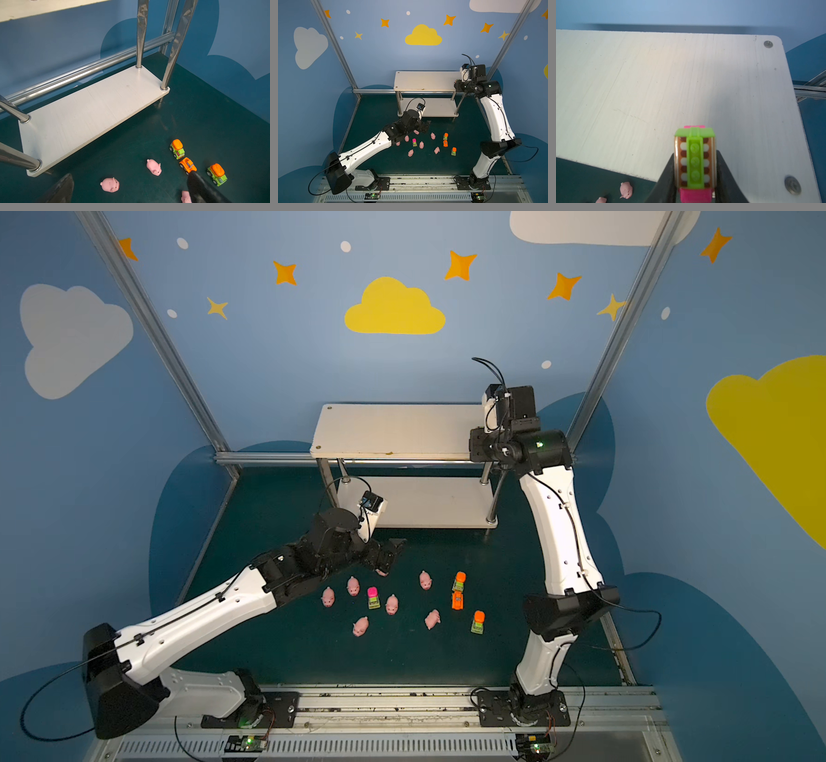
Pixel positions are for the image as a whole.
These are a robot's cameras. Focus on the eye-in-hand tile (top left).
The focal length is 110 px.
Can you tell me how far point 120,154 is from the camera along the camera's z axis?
1.157 ft

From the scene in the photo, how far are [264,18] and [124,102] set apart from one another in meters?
0.53

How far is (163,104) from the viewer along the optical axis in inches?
19.21

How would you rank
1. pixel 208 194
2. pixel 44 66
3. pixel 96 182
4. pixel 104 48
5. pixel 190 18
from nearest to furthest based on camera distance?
1. pixel 208 194
2. pixel 190 18
3. pixel 96 182
4. pixel 44 66
5. pixel 104 48

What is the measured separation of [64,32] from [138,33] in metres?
0.25

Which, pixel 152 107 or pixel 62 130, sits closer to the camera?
pixel 62 130

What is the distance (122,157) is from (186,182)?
0.642ft

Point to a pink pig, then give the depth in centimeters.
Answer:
(110, 184), 28.0 centimeters

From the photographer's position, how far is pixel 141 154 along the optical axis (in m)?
0.36

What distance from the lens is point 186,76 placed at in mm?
604

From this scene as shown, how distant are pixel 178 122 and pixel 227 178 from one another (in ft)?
0.68

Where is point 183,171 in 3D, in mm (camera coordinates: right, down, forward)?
(147, 198, 336)

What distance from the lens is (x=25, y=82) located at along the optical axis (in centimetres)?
40.0

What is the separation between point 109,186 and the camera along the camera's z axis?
0.28 m

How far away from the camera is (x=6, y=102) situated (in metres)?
0.28

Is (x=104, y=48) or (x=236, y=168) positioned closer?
(x=236, y=168)

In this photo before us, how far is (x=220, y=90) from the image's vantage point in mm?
590

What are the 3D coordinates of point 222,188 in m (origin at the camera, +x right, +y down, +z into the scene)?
(0.250, 0.231, 0.315)
